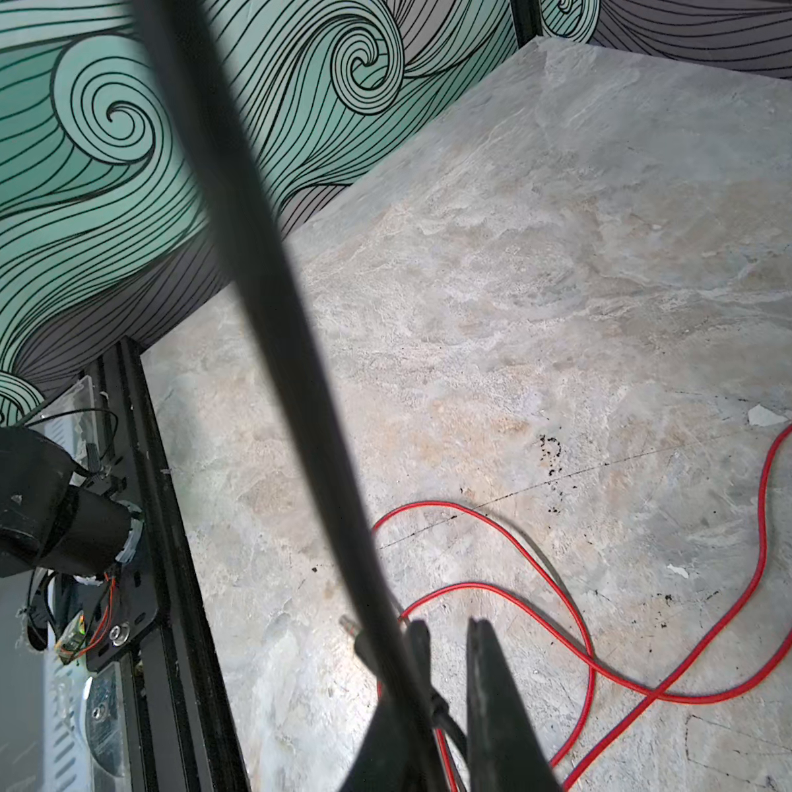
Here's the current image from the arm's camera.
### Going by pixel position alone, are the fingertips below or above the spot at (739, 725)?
Above.

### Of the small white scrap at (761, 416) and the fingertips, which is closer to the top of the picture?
The small white scrap at (761, 416).

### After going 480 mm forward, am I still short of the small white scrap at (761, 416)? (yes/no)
No.

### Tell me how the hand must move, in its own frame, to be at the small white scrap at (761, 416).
210 mm right, then 60 mm down, then 191 mm forward.

